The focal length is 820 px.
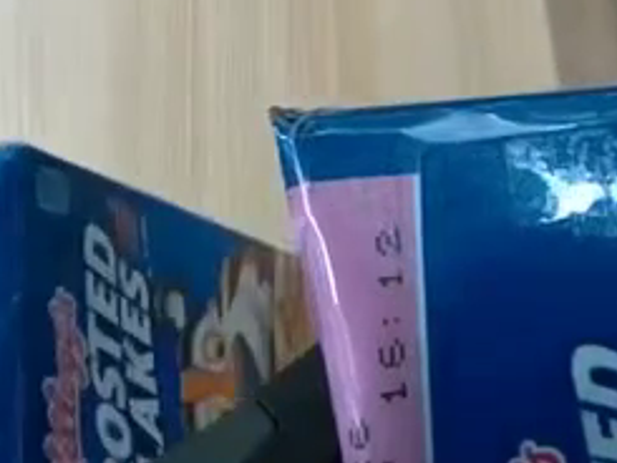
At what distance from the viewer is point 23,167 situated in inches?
5.20

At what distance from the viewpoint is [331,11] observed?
255mm

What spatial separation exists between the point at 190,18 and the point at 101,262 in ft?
0.476

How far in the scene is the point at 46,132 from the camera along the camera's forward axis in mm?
281

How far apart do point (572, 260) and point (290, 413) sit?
0.094 ft

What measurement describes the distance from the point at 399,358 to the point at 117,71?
231 millimetres

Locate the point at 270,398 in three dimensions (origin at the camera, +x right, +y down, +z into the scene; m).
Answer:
(-0.003, 0.015, 0.077)

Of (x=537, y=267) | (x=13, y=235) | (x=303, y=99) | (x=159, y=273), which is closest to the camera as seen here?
(x=537, y=267)

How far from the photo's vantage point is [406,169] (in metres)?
0.064

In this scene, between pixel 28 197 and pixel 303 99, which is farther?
pixel 303 99

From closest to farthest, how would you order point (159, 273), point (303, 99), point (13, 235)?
point (13, 235), point (159, 273), point (303, 99)

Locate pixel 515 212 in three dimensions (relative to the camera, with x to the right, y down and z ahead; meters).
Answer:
(0.016, -0.001, 0.061)

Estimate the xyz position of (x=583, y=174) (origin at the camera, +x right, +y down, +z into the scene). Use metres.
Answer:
(0.021, -0.004, 0.059)

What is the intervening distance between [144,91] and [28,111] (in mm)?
41

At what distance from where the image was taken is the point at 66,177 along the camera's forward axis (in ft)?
0.463

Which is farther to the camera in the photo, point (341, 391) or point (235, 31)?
point (235, 31)

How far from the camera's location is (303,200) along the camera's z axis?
68mm

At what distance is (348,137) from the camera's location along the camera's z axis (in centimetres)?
6.6

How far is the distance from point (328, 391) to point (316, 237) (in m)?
0.017

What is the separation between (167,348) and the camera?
162mm

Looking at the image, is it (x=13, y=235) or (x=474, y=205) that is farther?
(x=13, y=235)

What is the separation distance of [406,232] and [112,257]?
95 millimetres

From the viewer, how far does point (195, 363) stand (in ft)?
0.559
